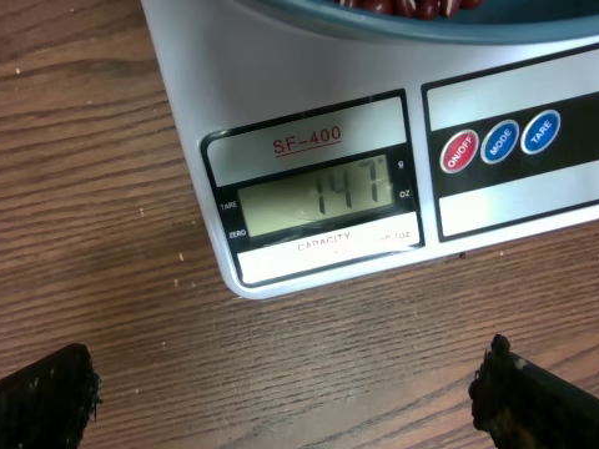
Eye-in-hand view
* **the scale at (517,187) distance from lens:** 0.145 m
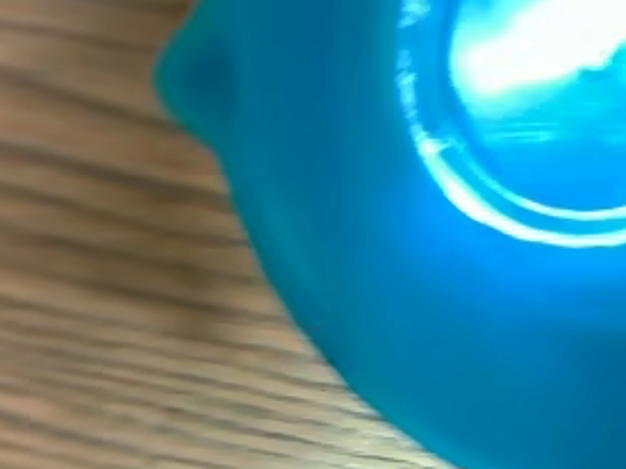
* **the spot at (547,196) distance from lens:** 0.105 m
